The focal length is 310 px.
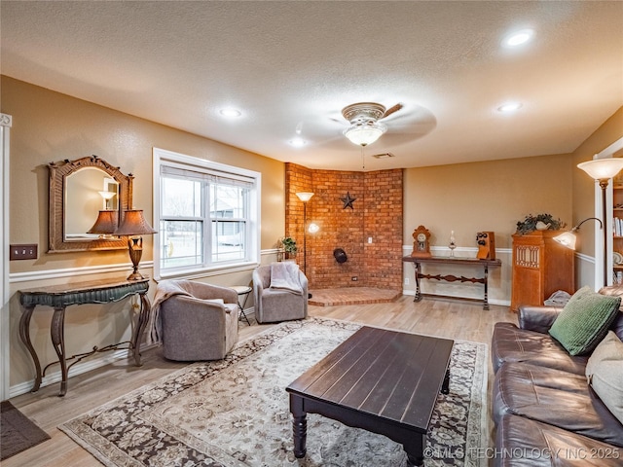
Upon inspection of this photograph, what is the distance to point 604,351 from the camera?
5.55ft

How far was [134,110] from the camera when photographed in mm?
3111

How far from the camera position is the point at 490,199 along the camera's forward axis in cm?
536

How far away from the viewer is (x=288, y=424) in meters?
2.04

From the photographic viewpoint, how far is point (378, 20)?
5.79ft

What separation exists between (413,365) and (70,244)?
119 inches

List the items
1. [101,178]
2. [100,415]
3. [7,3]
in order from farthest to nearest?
1. [101,178]
2. [100,415]
3. [7,3]

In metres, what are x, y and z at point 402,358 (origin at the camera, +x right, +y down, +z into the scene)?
(0.63, 0.87, 2.16)

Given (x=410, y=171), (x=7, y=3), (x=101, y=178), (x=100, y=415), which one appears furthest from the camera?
(x=410, y=171)

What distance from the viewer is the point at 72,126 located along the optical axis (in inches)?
110

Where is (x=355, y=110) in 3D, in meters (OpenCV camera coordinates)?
(0.42, -1.17, 2.96)

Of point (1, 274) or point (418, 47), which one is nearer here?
point (418, 47)

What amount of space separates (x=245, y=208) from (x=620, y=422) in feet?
14.7

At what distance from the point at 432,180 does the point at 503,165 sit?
114 centimetres

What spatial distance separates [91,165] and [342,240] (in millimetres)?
4465

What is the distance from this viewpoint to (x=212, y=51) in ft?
6.82

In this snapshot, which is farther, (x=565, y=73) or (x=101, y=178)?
(x=101, y=178)

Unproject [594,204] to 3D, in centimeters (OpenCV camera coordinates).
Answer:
(331, -34, 363)

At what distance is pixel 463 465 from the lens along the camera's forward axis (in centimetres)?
169

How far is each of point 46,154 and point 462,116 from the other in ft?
12.8

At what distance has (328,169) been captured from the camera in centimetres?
620

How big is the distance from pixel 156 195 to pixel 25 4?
2.03 m
